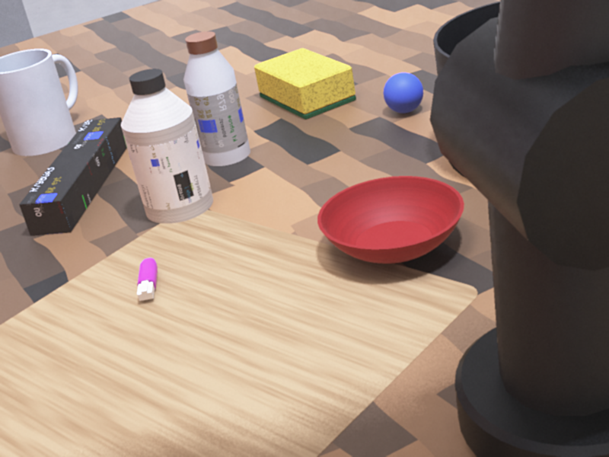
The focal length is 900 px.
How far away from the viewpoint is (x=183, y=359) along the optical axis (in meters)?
0.654

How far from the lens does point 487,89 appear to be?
1.418ft

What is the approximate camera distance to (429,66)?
108.4cm

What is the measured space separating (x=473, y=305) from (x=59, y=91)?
596mm

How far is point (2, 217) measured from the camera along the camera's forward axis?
91.0 centimetres

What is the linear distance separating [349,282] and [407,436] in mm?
180

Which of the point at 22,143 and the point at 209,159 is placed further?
the point at 22,143

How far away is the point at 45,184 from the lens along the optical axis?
875 millimetres

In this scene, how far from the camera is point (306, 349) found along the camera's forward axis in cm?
64.0

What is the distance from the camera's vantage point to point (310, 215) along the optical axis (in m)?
0.810

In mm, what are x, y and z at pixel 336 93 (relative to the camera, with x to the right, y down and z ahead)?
(36, -151, 1011)

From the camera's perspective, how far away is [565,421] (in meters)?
0.491

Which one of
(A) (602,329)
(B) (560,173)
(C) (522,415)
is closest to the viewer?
(B) (560,173)

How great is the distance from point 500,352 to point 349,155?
1.378ft

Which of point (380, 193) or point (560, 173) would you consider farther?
point (380, 193)

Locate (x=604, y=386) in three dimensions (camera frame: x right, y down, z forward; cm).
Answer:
(16.1, 8.5, 48.6)

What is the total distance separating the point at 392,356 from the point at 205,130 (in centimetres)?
38.7
